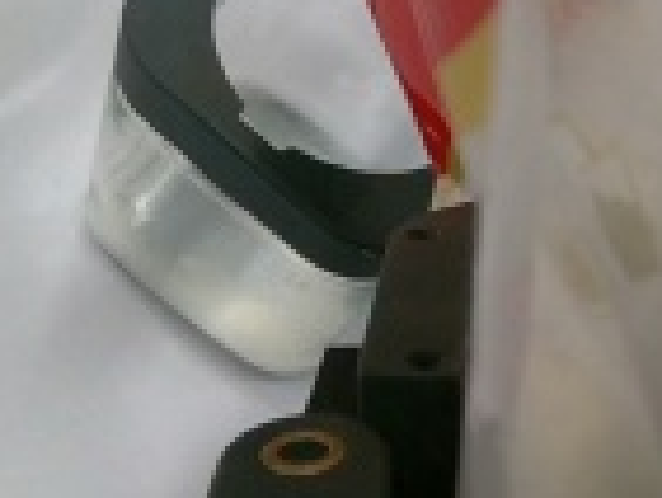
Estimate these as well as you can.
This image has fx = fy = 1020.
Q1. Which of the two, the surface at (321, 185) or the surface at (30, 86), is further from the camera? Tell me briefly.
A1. The surface at (30, 86) is further.

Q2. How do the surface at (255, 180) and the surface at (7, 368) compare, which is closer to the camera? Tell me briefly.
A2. The surface at (255, 180).

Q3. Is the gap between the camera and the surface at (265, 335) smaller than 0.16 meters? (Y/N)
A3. N

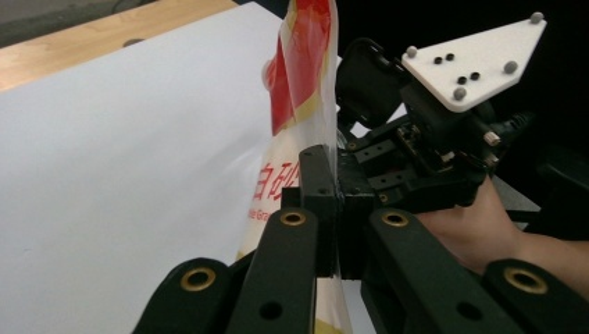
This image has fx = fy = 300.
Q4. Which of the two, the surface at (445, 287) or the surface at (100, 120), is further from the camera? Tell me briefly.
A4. The surface at (100, 120) is further.

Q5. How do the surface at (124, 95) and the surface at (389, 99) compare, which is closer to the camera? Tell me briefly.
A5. The surface at (389, 99).

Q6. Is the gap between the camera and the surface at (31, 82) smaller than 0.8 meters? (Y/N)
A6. Y

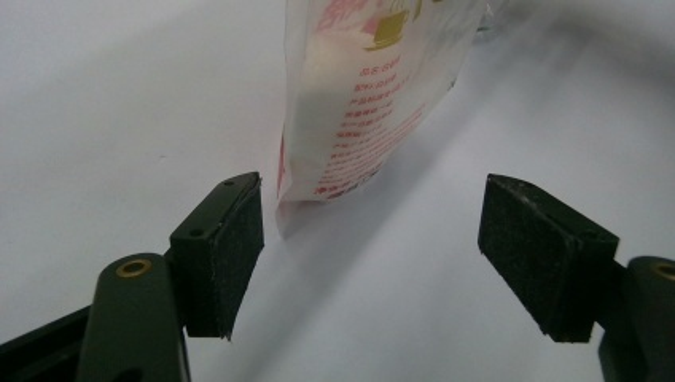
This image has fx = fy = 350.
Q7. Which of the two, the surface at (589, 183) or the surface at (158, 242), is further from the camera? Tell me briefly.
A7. The surface at (589, 183) is further.

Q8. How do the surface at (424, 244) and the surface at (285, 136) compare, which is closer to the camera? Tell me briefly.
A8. The surface at (285, 136).

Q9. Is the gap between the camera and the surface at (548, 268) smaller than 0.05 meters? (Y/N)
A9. N

